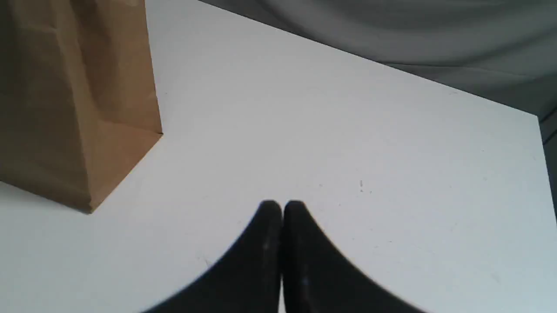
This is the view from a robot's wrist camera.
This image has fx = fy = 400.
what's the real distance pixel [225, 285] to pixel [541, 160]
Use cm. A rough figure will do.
68cm.
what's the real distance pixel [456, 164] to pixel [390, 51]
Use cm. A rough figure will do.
77cm.
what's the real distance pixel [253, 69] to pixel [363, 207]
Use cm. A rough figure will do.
31cm.
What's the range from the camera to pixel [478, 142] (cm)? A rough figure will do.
62cm.
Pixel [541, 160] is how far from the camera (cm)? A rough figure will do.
61cm.
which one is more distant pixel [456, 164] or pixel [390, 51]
Pixel [390, 51].
